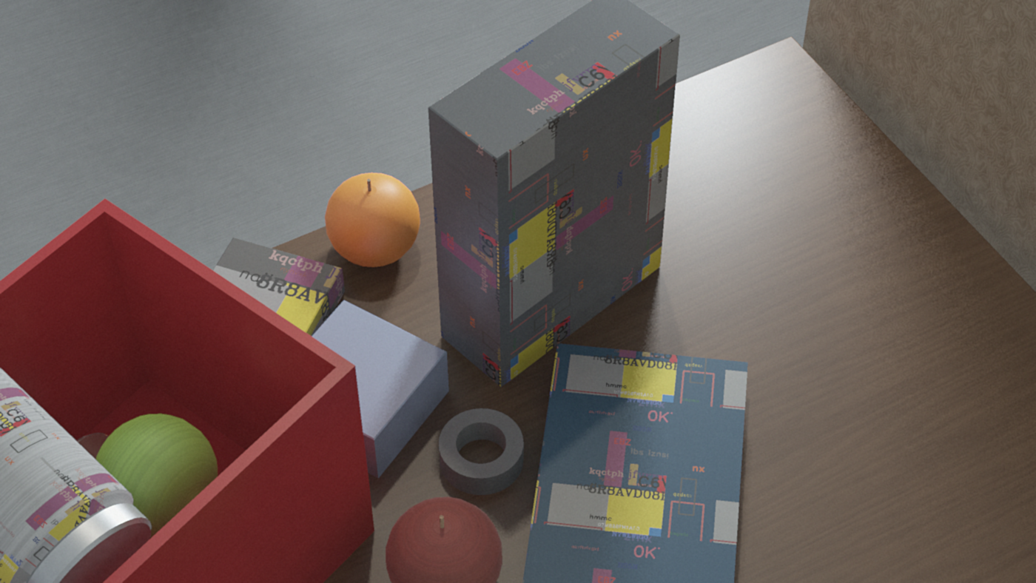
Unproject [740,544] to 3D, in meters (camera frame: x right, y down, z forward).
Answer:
(0.138, 0.156, 1.154)

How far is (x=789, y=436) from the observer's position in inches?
47.45

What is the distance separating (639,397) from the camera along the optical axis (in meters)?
1.20

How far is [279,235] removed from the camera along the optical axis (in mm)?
2325

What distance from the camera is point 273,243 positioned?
7.601 ft

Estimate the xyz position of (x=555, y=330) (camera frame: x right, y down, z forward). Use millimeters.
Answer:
(25, 26, 1238)

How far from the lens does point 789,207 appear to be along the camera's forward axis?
133.2 cm

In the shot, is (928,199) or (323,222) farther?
(323,222)

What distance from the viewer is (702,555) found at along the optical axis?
1.12 metres

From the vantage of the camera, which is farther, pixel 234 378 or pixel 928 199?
pixel 928 199

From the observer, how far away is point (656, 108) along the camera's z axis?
1160mm

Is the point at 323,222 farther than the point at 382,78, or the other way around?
the point at 382,78

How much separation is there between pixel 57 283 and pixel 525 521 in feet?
1.05

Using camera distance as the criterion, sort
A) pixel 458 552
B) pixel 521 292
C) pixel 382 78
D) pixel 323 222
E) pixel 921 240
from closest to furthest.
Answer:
pixel 458 552
pixel 521 292
pixel 921 240
pixel 323 222
pixel 382 78

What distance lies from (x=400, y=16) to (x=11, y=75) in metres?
0.53

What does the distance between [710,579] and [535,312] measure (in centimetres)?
21.1

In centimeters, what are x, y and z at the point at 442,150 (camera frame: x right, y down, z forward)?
(-4.5, -8.4, 110.6)

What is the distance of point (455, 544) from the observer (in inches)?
42.57

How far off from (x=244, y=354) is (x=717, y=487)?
0.987ft

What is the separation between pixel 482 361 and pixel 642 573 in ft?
0.64

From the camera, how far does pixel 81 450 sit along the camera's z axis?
0.98 meters

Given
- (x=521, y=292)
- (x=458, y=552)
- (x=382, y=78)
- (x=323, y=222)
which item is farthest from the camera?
(x=382, y=78)

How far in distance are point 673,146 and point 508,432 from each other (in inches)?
11.62
